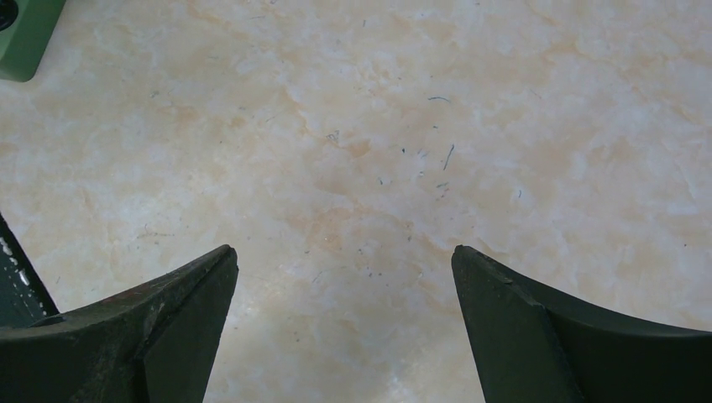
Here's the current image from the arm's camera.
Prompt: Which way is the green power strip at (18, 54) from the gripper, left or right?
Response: Left.

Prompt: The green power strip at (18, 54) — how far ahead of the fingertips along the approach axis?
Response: ~23.4 centimetres.

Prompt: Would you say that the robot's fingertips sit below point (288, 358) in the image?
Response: No.

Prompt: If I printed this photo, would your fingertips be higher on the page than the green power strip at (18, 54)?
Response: No.

